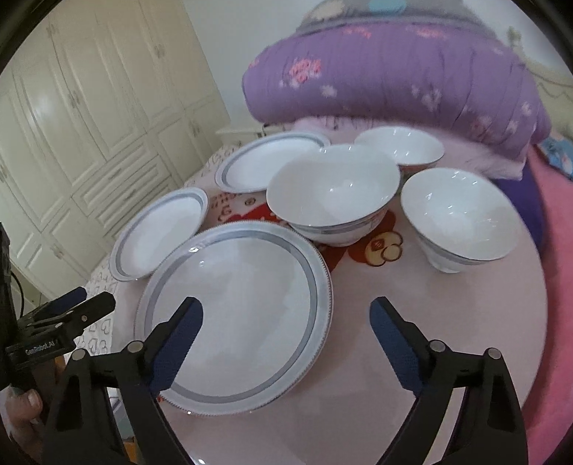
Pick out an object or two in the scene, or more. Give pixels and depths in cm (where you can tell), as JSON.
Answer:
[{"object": "rolled purple quilt", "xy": [392, 76], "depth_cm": 39.4}, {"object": "pink blanket", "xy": [562, 260]}]

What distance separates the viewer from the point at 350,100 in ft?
1.67

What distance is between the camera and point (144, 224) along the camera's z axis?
351 mm

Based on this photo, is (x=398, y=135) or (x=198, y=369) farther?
(x=398, y=135)

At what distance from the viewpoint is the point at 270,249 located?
0.23m

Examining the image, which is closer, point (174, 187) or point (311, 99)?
point (311, 99)

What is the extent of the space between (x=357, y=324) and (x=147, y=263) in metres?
0.31

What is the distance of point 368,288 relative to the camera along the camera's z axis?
0.619 ft

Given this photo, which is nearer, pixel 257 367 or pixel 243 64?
pixel 257 367

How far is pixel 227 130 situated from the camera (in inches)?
58.24

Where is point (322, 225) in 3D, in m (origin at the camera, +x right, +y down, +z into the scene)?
(0.026, -0.005, 0.162)

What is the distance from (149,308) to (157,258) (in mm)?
114

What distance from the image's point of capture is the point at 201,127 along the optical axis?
170.6 cm

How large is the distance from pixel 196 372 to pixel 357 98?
635 millimetres

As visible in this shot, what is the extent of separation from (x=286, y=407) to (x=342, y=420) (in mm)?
45

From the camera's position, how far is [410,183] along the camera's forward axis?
0.18 metres

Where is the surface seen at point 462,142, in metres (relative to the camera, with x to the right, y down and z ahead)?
(0.477, -0.248, 0.440)

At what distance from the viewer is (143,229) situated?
348 mm
